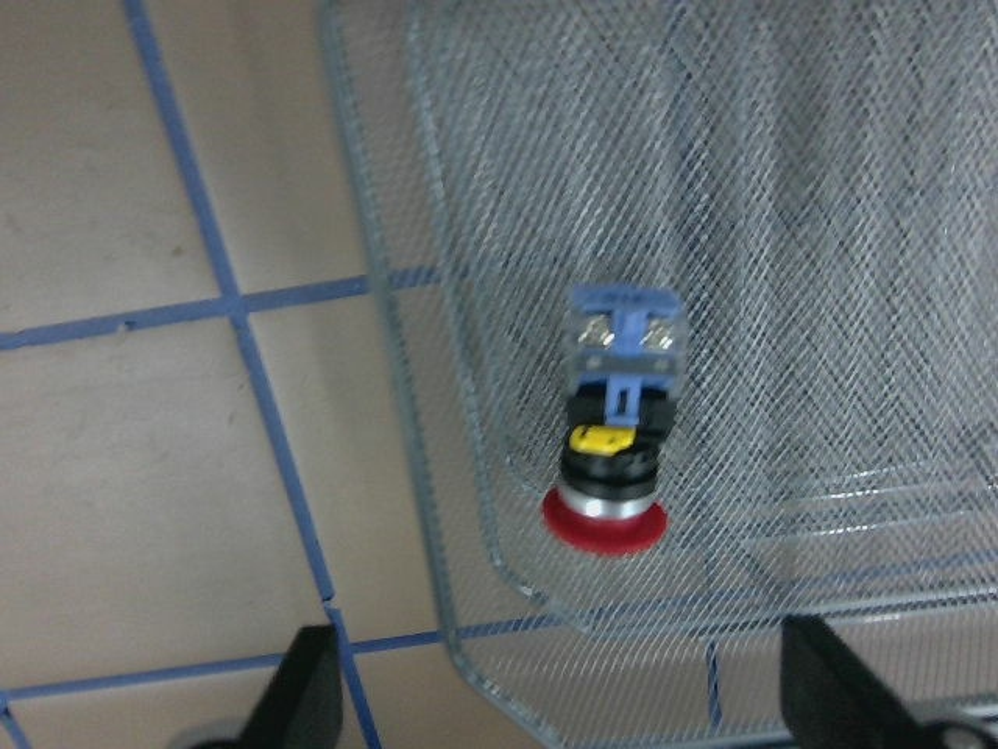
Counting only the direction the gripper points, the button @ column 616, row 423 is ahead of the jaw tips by 134 mm.
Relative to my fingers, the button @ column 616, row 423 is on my right.
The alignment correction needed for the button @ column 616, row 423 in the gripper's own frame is 34 mm to the right and 23 mm up.
